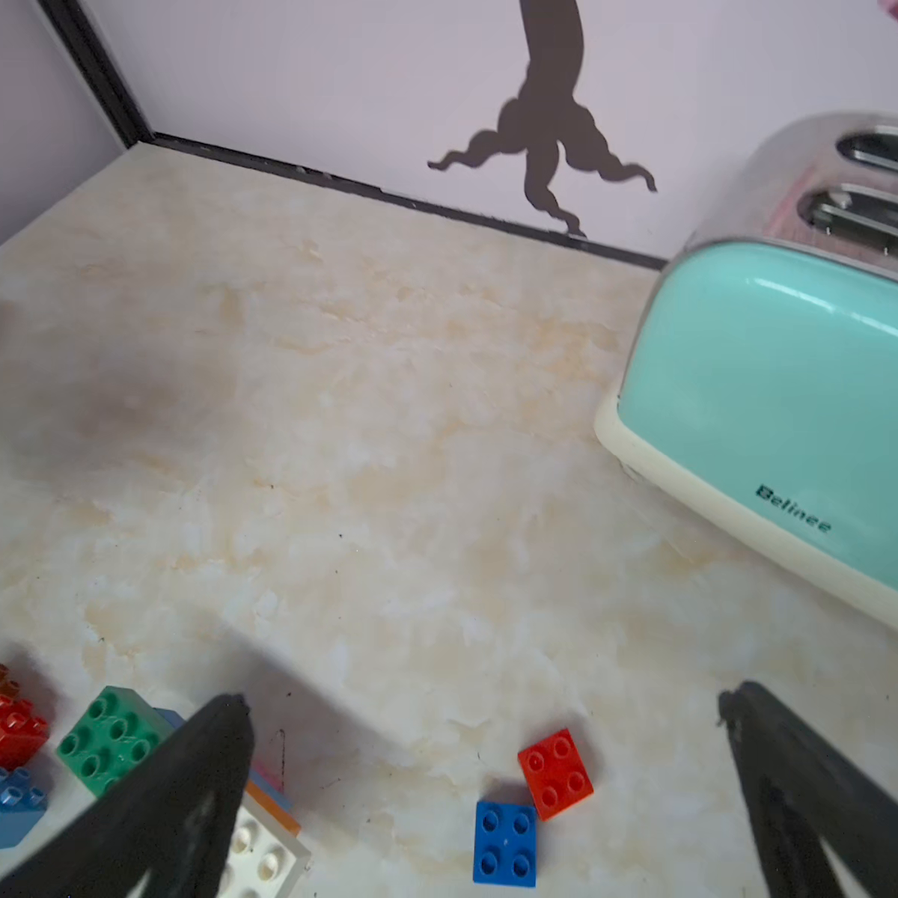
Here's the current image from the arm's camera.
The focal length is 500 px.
Prompt: If this photo were rotated 90 degrees clockwise, would the small red lego brick at column 553, row 768 be below or above the green brick at column 119, row 731?
Response: Below.

Prompt: Horizontally in the camera view, the space between the small red lego brick at column 553, row 768 and the green brick at column 119, row 731 lies on which side of the green brick at column 119, row 731, right or left?
Response: Right.

